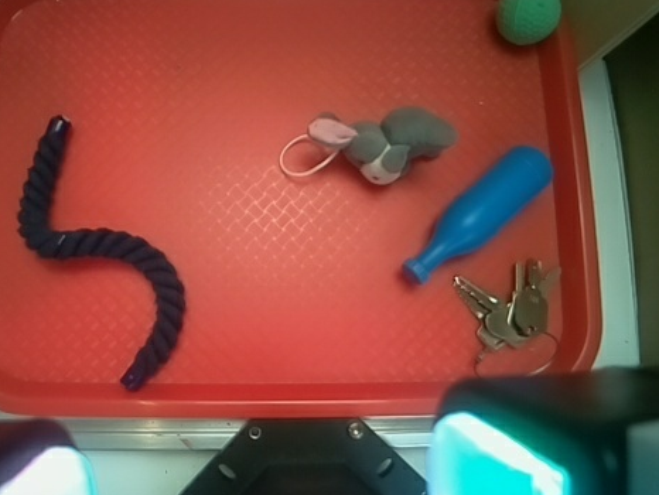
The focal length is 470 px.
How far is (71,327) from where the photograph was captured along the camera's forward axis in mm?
267

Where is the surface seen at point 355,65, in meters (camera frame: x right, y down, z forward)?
(0.018, -0.121, 0.321)

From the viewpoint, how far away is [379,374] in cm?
29.1

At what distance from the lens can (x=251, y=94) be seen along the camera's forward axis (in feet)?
1.01

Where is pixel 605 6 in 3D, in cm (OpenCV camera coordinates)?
(16.9, -14.7, 29.6)

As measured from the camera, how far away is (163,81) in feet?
0.98

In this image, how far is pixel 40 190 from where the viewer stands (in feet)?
0.88

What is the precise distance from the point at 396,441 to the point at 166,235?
19.1 cm

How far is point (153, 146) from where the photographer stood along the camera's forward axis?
11.51 inches

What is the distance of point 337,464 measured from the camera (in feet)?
0.85

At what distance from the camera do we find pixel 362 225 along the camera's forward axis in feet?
1.00

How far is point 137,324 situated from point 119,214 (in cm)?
7.1

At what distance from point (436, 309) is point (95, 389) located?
0.22 meters

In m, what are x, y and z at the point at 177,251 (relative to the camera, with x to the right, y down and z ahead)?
(-0.094, 0.002, 0.284)

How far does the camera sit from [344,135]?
282mm

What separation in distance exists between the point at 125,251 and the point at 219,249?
0.06m

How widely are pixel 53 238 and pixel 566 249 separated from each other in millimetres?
325

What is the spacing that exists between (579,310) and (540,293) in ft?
0.08
